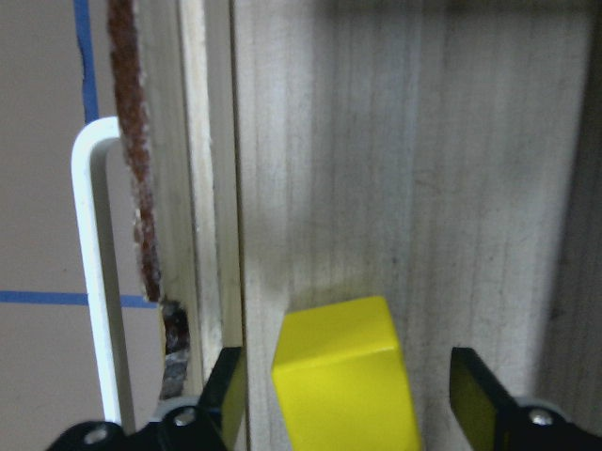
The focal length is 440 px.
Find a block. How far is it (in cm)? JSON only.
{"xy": [340, 378], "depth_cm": 15.8}
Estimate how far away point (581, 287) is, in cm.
19.5
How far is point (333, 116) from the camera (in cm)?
18.2
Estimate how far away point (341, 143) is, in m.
0.18
